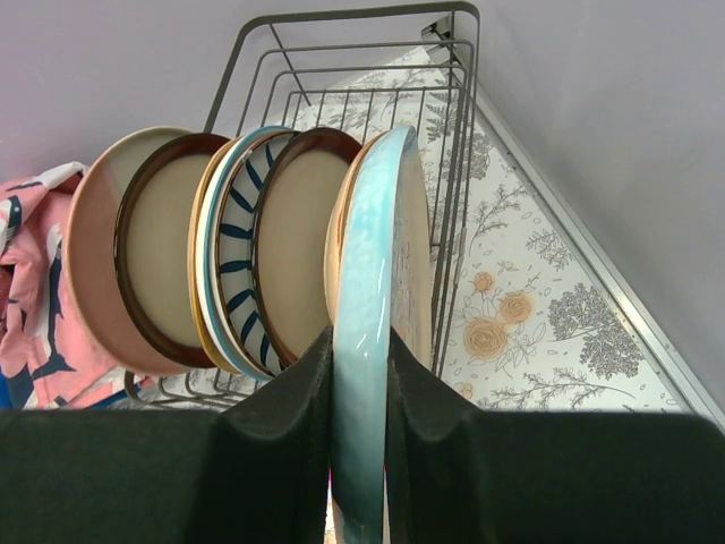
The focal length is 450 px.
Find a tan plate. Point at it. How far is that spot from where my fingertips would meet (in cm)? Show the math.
Where the fingertips would meet: at (358, 334), depth ≈ 14.9 cm
Tan plate: at (154, 212), depth ≈ 33.3 cm
Forward = object depth - fingertip depth = 33.3 - 14.9 = 18.4 cm
Right of the fingertips ≈ -15.5 cm
Down from the fingertips ≈ -6.8 cm
Distance = √(forward² + right² + down²) = √(18.4² + (-15.5)² + (-6.8)²) = 25.0 cm
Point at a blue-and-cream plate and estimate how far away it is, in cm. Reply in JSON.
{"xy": [383, 288], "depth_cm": 11.2}
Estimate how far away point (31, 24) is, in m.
0.397
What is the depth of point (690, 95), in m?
0.262
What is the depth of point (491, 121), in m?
0.499
